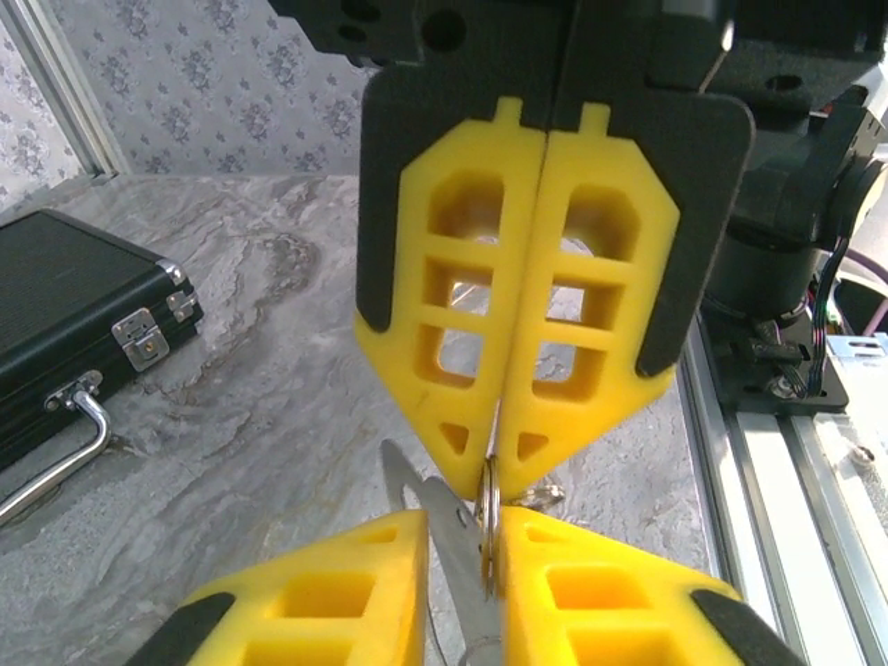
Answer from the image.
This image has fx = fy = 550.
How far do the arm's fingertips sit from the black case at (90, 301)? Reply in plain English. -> 13.9in from the fingertips.
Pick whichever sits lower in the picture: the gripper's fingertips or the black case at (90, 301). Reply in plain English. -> The gripper's fingertips are lower in the picture.
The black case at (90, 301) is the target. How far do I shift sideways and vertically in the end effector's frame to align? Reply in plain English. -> Shift 9.4in left and 2.4in down.
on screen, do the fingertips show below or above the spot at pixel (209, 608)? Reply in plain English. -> In the frame, the fingertips are above the spot at pixel (209, 608).
